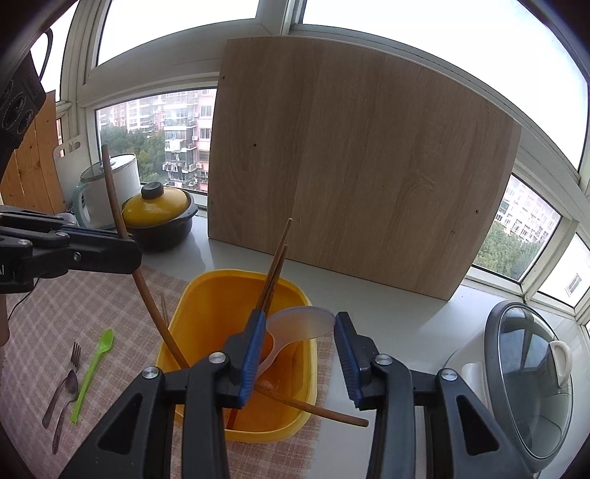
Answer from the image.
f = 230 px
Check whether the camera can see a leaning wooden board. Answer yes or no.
Yes
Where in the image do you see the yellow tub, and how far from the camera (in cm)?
column 221, row 295, 21.9 cm
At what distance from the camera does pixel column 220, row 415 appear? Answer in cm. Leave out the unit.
5.7
